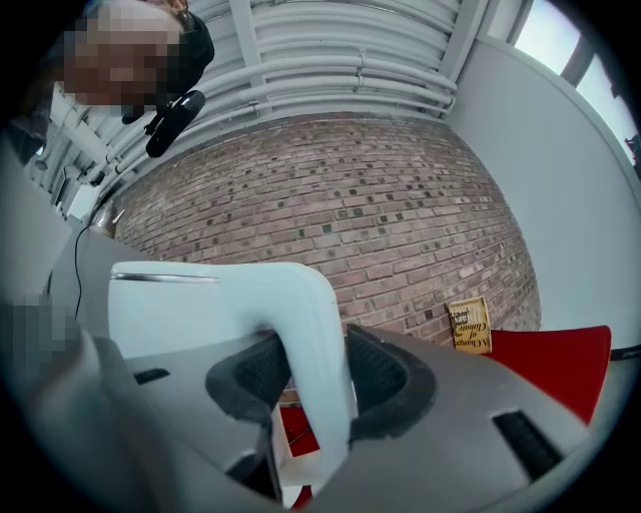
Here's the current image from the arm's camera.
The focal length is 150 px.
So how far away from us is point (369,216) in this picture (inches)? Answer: Its depth is about 26.7 in.
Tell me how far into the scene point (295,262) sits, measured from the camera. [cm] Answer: 61.7 cm or so.
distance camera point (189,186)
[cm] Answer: Maybe 76.6 cm.
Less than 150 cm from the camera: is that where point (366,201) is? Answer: Yes.
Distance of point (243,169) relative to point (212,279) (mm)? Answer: Somewhere around 963 mm.
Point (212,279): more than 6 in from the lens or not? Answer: No.
